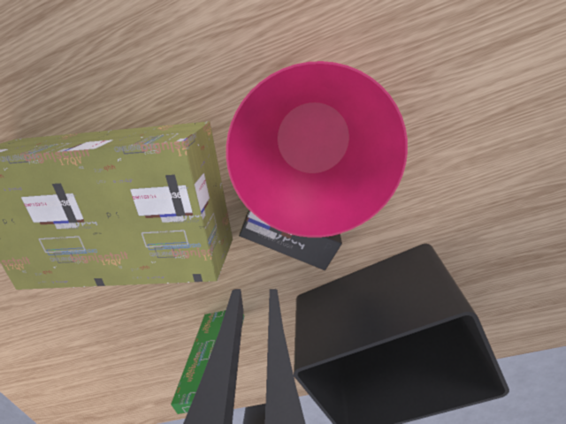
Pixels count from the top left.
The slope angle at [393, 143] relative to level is 66 deg.
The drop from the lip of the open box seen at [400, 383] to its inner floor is 9.9 cm.
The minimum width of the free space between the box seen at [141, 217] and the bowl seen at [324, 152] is 2.7 cm.
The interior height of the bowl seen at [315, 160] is 6.2 cm.
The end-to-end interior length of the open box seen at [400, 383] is 16.2 cm.
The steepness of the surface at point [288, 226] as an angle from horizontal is 70 deg.
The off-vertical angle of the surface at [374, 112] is 28 deg.
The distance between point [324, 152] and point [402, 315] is 16.4 cm.
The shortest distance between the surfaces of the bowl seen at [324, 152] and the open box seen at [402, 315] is 9.2 cm.
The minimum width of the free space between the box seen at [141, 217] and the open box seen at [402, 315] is 10.7 cm.
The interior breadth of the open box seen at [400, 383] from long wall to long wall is 11.1 cm.
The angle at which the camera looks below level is 63 deg.
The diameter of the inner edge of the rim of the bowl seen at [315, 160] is 13.3 cm.
